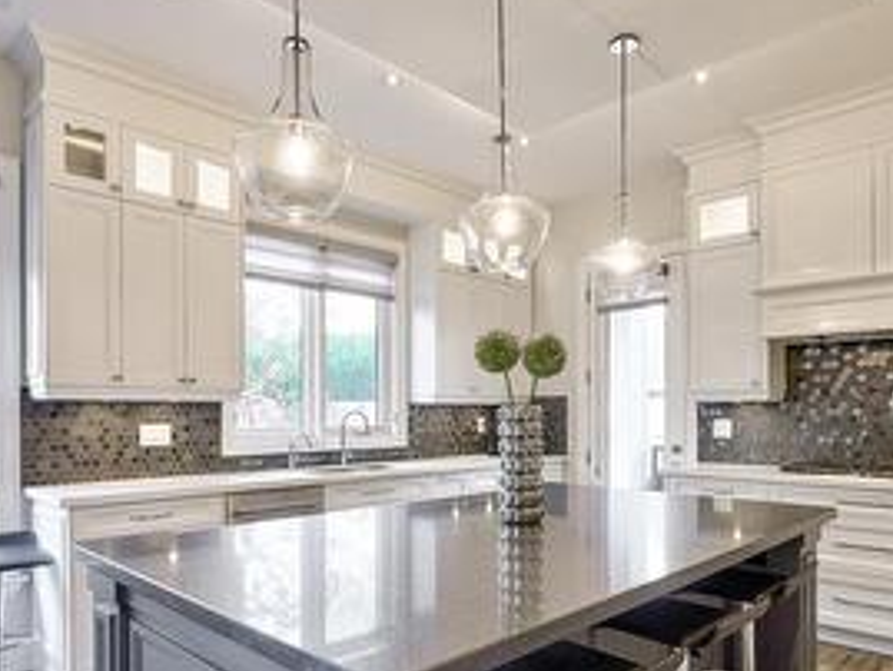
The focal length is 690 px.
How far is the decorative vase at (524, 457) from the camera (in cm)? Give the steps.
Edges: (520, 401), (523, 528)
True span ≈ 41.3 cm
Span in pixels = √((523 − 520)² + (528 − 401)²) = 127 px
Distance from the camera = focal length × true span / span in pixels = 690 × 41.3 / 127 = 224.4 cm
